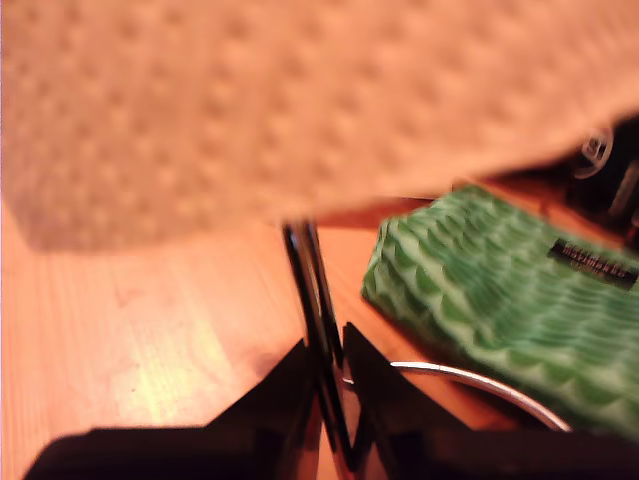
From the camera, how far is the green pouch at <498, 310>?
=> Approx. 253 millimeters
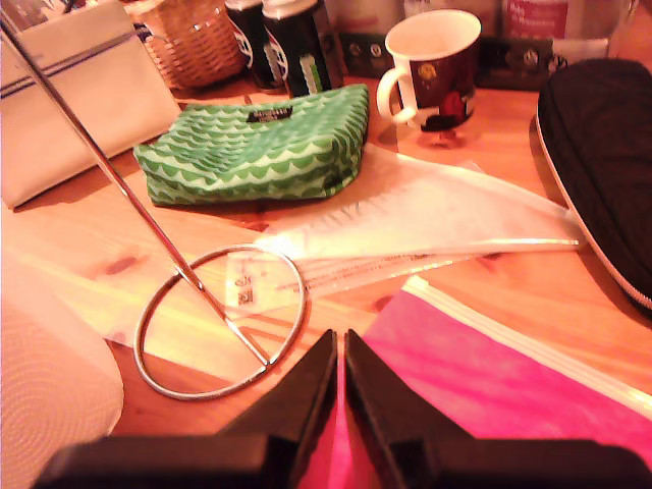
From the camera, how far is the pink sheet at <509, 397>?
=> Approx. 266 millimeters
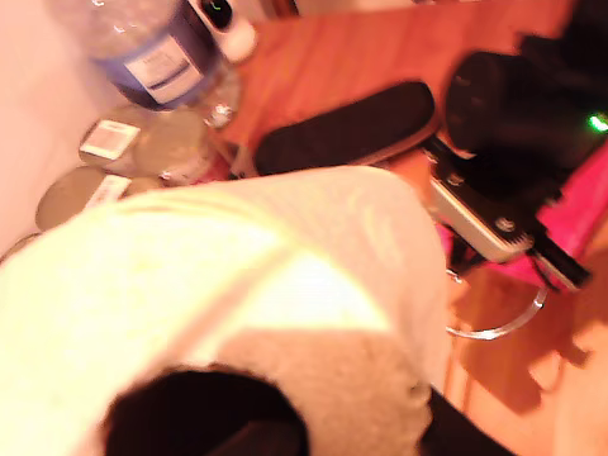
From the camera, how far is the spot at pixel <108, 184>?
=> Approx. 709 millimeters
